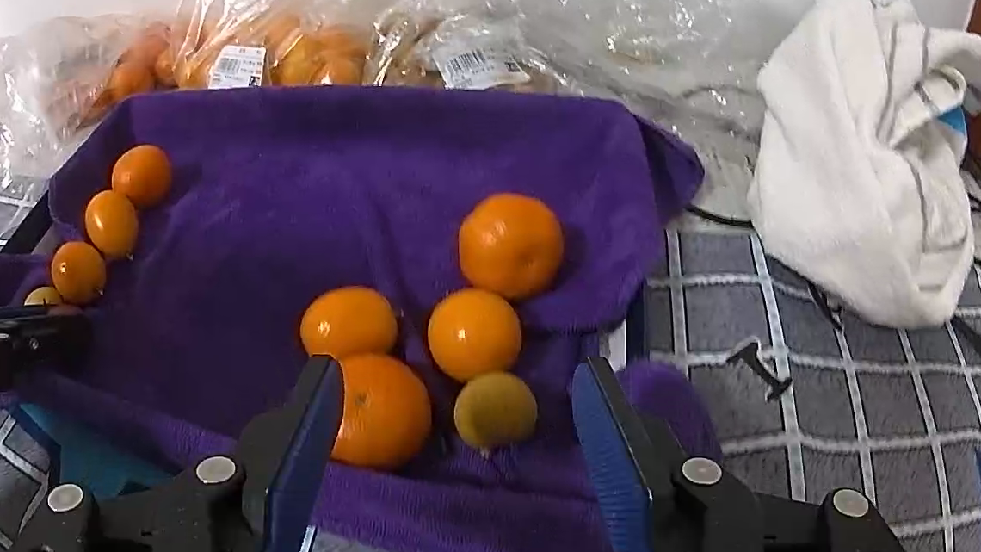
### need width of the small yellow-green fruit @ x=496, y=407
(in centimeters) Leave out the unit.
2.7

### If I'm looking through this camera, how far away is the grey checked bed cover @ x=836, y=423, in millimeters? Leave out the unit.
163

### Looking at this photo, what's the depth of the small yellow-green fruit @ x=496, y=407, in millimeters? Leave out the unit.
163

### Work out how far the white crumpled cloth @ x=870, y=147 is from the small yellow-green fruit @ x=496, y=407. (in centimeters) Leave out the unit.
18.9

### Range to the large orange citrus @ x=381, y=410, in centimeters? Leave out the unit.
16.0

